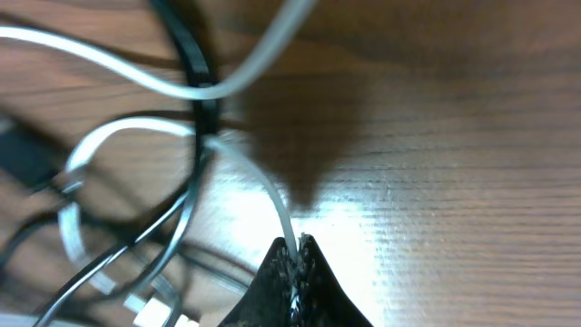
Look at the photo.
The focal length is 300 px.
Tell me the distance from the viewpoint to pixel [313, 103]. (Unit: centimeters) 9.1
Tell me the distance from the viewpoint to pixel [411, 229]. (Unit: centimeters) 10.5
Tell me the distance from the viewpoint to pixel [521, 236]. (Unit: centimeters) 10.2
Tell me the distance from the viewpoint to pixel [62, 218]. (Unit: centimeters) 12.0
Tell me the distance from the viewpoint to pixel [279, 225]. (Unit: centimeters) 11.1
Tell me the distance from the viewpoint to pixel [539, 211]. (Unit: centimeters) 9.8
